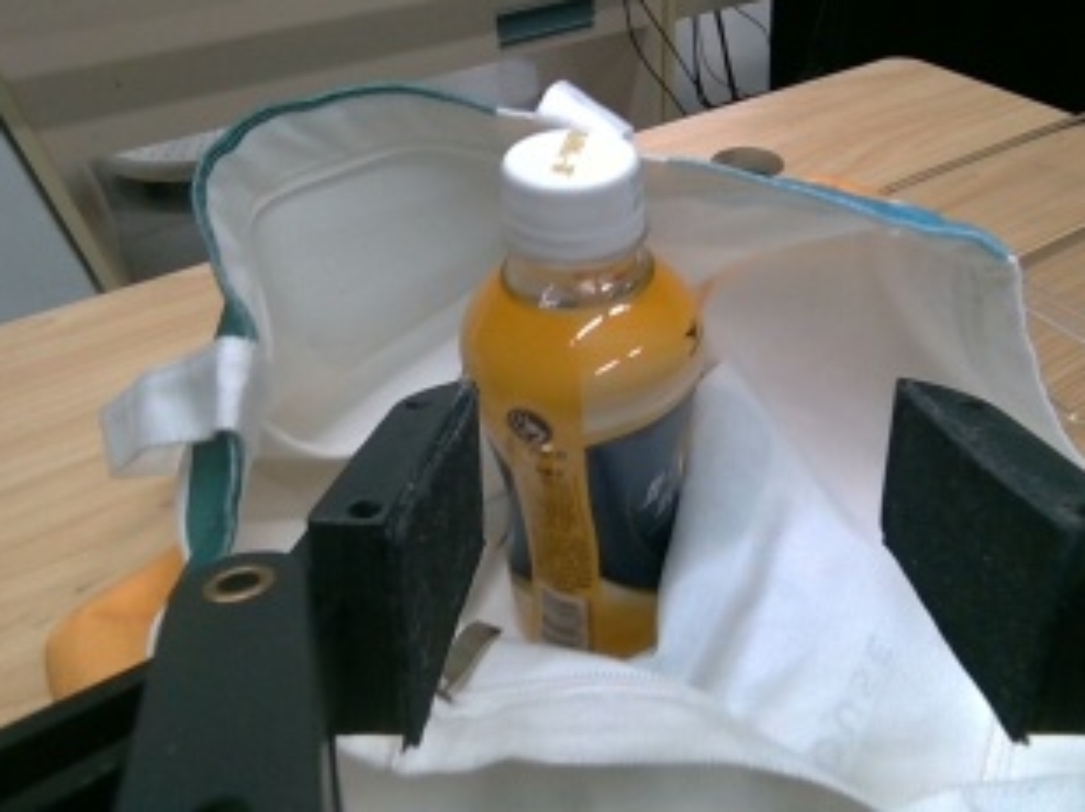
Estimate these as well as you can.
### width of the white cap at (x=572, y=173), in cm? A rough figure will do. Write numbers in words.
Three centimetres

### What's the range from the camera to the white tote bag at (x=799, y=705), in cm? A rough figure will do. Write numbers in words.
Twenty-one centimetres

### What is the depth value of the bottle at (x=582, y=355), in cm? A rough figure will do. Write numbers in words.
Seventeen centimetres

